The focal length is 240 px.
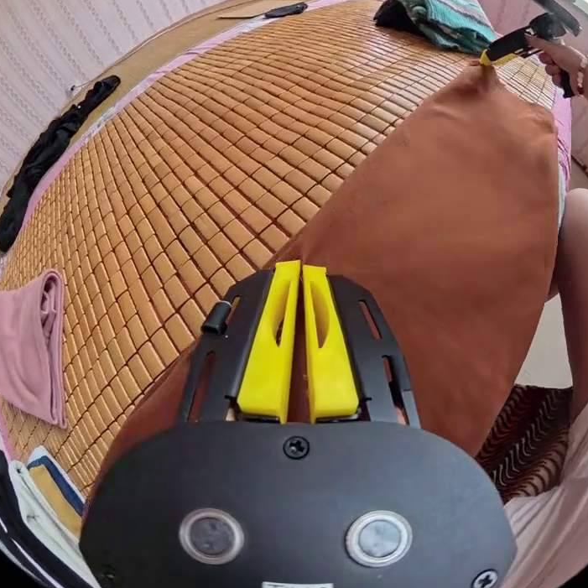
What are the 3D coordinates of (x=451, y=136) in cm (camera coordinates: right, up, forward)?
(20.0, 19.3, 21.2)

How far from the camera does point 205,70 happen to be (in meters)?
0.38

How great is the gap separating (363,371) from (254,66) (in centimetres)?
56.9

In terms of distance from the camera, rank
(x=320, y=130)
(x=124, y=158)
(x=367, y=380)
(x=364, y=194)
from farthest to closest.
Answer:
(x=124, y=158) > (x=320, y=130) > (x=364, y=194) > (x=367, y=380)

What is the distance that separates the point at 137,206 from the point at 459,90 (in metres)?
0.54

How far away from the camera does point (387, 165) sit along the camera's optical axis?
8.58 inches

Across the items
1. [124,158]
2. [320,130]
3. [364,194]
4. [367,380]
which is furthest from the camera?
[124,158]

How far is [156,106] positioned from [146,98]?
0.343ft

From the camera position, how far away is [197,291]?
0.789 ft

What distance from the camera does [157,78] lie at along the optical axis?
42.3cm

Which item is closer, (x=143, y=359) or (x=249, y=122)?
(x=143, y=359)

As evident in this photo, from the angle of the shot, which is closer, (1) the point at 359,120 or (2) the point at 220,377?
(2) the point at 220,377

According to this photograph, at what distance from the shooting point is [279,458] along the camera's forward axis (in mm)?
49

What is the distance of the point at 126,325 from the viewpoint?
0.811ft

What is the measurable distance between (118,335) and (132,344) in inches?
1.15

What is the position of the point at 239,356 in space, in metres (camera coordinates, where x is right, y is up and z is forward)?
(-0.018, -0.021, 0.077)

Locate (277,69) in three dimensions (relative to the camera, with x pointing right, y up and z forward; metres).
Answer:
(-0.039, 0.431, 0.325)

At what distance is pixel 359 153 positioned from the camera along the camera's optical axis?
24.7cm

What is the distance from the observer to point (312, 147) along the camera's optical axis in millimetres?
262

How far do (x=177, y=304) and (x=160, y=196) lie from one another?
16.8cm

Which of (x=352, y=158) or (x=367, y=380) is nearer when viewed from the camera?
(x=367, y=380)

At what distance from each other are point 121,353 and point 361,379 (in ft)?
0.94

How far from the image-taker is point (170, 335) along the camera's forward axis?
0.762 feet
